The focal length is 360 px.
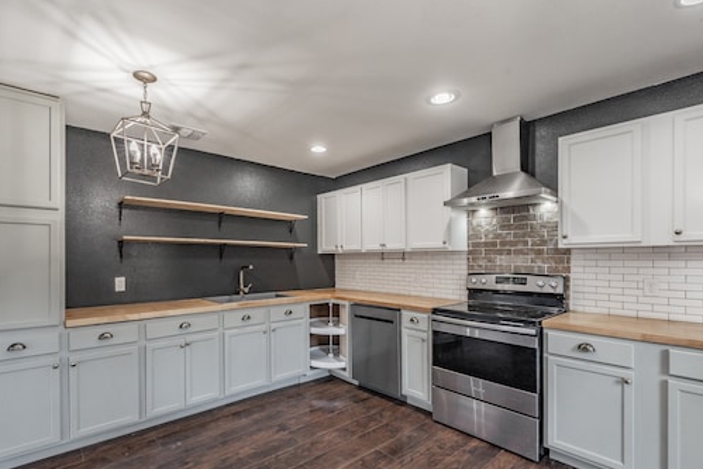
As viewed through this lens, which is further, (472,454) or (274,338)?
(274,338)

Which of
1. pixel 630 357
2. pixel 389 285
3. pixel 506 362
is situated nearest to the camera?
pixel 630 357

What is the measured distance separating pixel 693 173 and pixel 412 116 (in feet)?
5.89

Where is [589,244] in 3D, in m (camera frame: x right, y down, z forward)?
(1.64, 0.08, 2.62)

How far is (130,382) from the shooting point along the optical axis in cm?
255

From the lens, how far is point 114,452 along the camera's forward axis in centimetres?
232

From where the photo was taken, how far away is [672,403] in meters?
1.96

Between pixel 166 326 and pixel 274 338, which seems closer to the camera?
pixel 166 326

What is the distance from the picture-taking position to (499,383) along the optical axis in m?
2.57

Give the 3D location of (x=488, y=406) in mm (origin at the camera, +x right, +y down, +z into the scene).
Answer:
(989, 1259, 2614)

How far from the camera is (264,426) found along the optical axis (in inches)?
109

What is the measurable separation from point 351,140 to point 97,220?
2.40 m

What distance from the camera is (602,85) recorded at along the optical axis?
8.52ft

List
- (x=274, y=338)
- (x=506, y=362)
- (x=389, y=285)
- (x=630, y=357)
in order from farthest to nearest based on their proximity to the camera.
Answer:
(x=389, y=285) → (x=274, y=338) → (x=506, y=362) → (x=630, y=357)

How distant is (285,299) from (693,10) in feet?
10.8

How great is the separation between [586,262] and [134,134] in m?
3.92

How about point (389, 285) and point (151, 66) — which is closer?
point (151, 66)

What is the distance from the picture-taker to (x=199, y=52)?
203 centimetres

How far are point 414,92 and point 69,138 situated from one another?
9.33 ft

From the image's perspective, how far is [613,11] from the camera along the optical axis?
185 centimetres

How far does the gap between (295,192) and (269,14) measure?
2.92m

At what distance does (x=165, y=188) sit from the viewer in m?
3.46

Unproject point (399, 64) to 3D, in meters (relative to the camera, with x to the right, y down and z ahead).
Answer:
(0.27, -1.00, 2.25)
